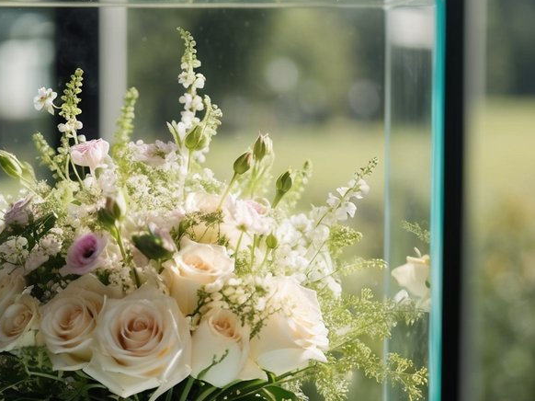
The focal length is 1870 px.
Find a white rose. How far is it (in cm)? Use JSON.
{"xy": [141, 344], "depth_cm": 116.0}
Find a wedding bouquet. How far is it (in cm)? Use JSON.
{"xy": [150, 320], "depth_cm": 116.8}
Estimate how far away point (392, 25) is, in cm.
132.8
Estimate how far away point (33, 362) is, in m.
1.188
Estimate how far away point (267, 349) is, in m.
1.187
